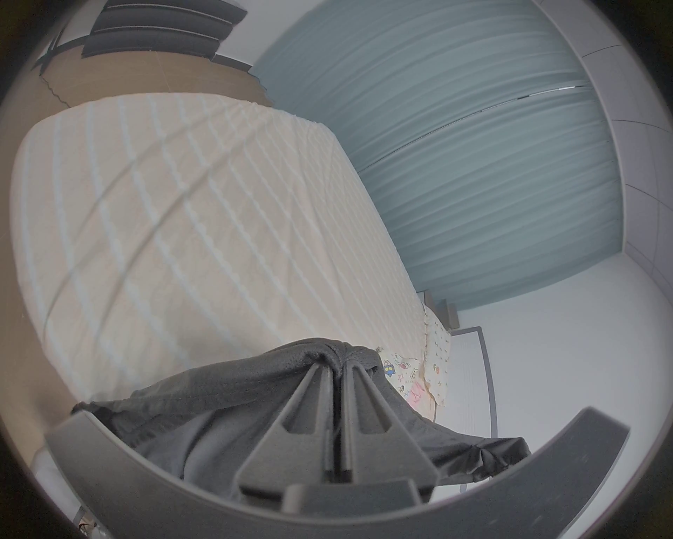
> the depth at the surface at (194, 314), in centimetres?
roughly 23.9 cm
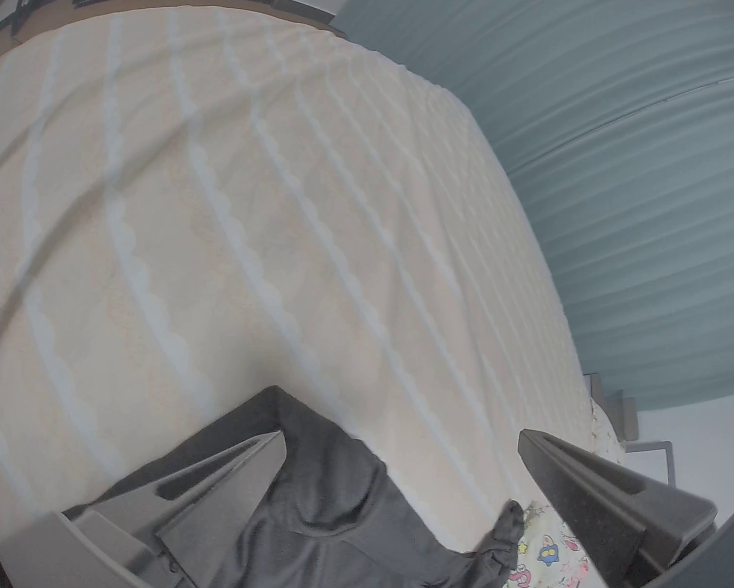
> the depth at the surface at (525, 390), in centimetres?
roughly 42.1 cm
